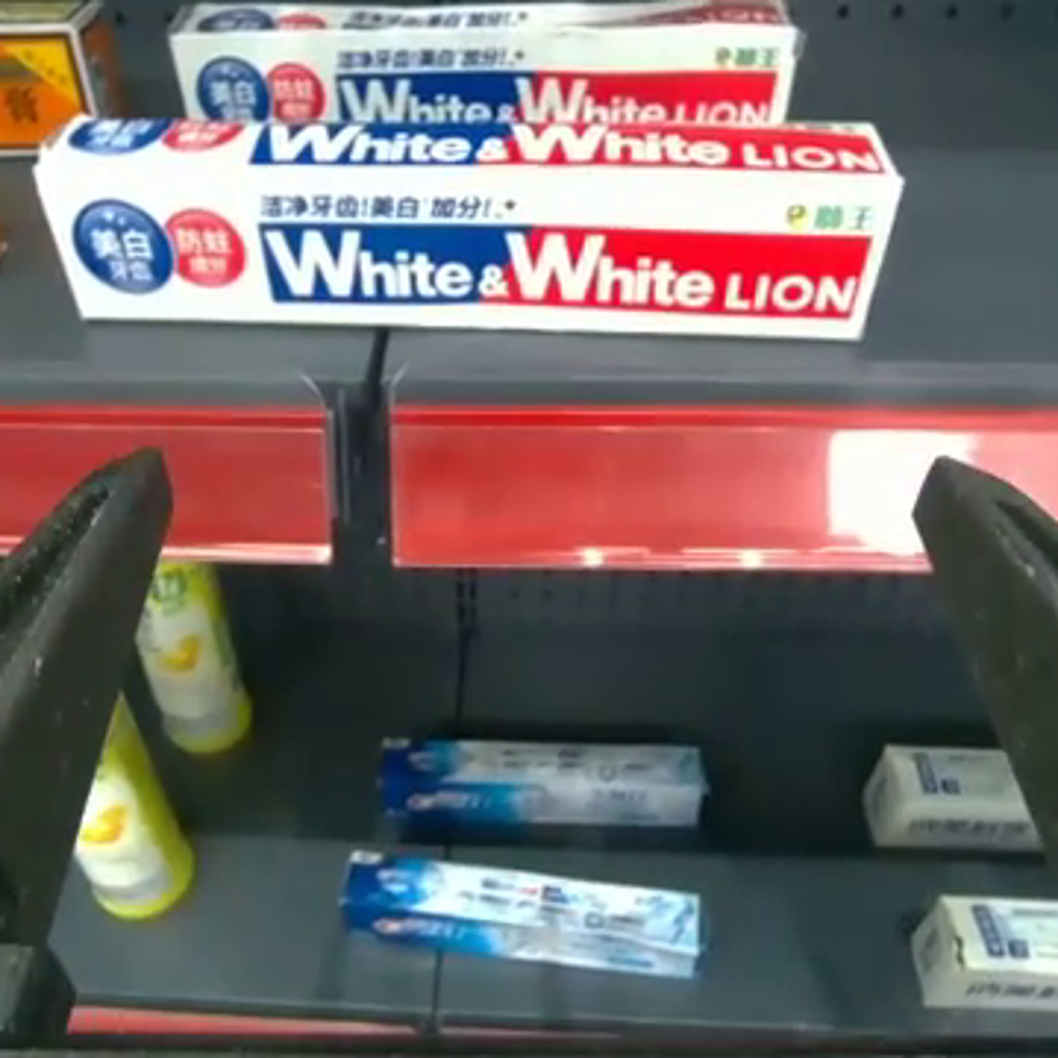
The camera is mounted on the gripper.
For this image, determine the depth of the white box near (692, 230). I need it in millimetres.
232 millimetres

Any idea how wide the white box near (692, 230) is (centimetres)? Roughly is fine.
5 centimetres

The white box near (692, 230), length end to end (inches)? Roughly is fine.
8 inches

